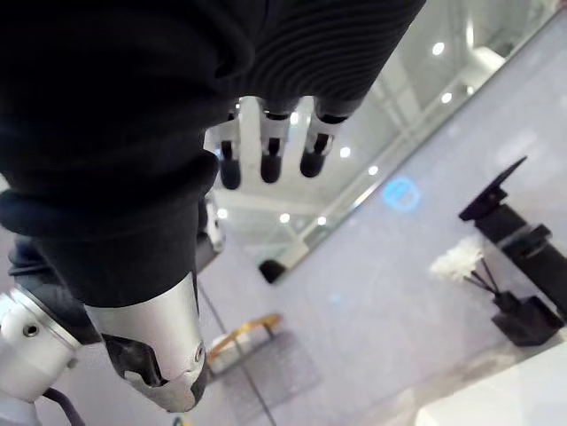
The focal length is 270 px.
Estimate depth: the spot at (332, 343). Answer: around 58.2 cm
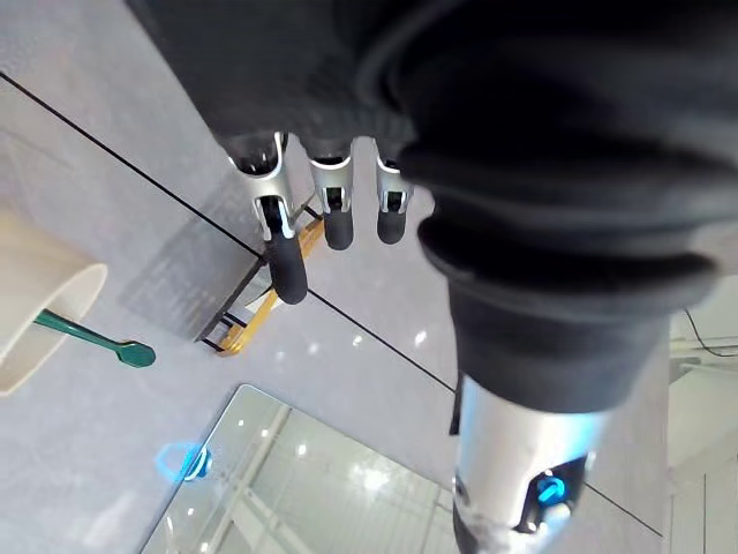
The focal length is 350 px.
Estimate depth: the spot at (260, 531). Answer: around 55.6 cm
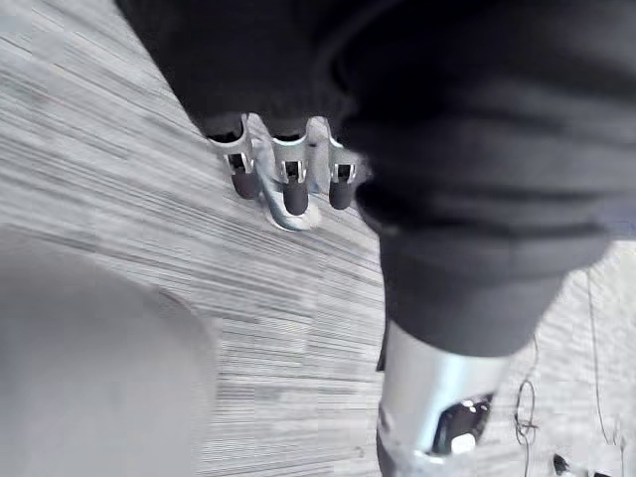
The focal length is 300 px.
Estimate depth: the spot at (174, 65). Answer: around 7.5 cm
